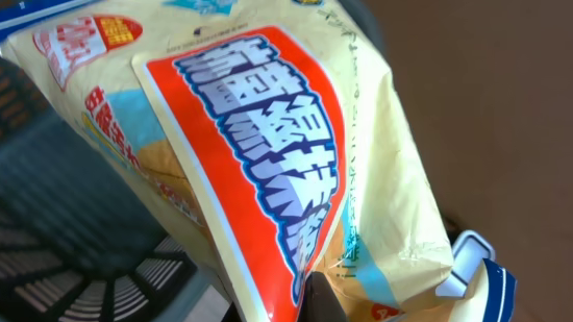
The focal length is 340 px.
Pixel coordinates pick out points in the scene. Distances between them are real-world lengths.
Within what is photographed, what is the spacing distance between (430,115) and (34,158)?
60.9 cm

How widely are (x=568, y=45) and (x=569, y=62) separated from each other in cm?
2.3

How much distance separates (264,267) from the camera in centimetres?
7.1

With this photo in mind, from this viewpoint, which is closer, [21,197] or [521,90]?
[21,197]

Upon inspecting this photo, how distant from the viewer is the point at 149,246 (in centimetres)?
43.1

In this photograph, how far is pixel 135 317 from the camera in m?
0.216

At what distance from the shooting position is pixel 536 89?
479mm

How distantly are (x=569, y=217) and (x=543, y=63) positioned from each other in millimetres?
290

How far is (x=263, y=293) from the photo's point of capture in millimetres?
69

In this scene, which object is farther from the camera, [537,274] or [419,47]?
[537,274]

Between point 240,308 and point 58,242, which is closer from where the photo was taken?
point 240,308

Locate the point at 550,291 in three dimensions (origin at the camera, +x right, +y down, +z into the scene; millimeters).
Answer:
(553, 273, 711)

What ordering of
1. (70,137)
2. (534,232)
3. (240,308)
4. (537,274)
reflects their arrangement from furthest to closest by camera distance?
1. (537,274)
2. (534,232)
3. (70,137)
4. (240,308)

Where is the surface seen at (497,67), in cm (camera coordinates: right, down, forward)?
(30.0, -13.3, 49.1)

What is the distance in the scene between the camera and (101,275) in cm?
40.0

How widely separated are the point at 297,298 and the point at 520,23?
0.515 m

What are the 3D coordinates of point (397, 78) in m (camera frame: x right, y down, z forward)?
(0.192, -0.143, 0.598)

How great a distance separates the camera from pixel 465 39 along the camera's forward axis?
49.2cm

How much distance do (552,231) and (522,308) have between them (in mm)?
273

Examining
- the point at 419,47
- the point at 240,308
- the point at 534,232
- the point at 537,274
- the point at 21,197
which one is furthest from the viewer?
the point at 537,274

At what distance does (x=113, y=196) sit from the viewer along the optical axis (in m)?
0.444

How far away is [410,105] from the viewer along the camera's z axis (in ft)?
2.024

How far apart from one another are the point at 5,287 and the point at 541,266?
0.849 meters
